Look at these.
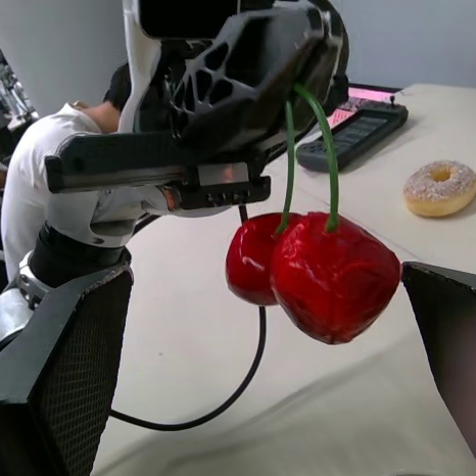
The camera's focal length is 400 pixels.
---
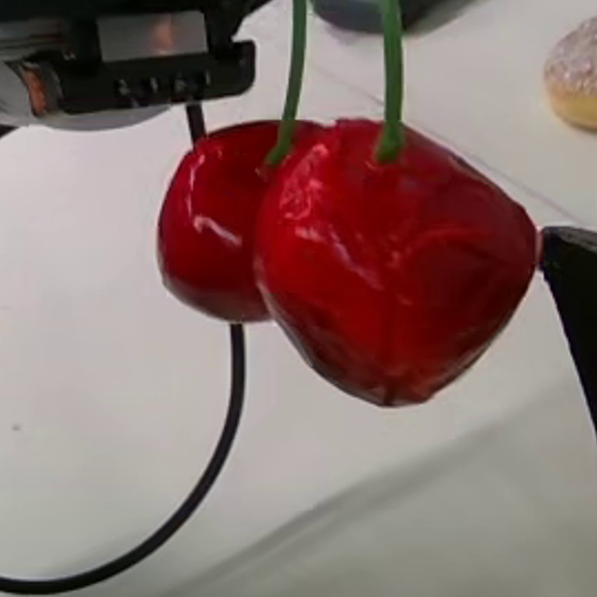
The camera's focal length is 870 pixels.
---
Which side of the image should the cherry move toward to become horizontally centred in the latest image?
left
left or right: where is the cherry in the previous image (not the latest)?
right
